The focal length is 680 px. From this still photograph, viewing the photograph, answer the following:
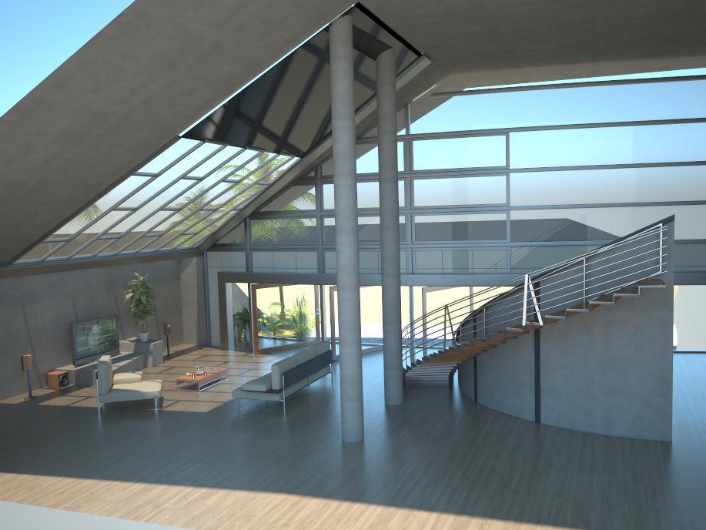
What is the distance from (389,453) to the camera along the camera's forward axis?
10.8m

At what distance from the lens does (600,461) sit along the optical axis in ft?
33.1

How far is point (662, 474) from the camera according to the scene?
9.49 m

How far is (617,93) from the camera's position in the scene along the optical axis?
51.7ft

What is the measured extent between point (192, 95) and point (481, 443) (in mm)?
7285

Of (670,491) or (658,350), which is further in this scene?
(658,350)

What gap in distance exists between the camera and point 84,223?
13.7m

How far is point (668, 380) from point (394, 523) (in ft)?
17.5

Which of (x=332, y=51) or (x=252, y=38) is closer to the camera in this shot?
(x=252, y=38)

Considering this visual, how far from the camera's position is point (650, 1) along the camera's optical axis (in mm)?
11180

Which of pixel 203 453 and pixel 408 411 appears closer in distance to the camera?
pixel 203 453

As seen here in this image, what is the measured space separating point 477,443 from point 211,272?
11.5 m

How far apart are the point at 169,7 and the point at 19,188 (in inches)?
173

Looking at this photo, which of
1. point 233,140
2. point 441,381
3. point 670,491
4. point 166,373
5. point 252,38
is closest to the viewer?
point 670,491

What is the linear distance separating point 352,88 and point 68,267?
324 inches

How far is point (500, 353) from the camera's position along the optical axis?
41.7 feet

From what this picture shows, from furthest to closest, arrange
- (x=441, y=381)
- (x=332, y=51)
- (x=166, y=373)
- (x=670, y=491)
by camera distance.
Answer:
(x=166, y=373) → (x=441, y=381) → (x=332, y=51) → (x=670, y=491)

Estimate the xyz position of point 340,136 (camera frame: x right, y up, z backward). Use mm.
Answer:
(-196, 2062, -11034)

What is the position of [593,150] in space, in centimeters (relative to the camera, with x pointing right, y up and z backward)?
(565, 268, -1593)

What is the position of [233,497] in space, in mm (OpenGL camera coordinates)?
(-1618, -3152, -9251)

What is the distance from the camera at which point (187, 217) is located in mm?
16583

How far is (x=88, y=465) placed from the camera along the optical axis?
10675mm

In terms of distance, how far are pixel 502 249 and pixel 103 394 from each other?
9548 mm
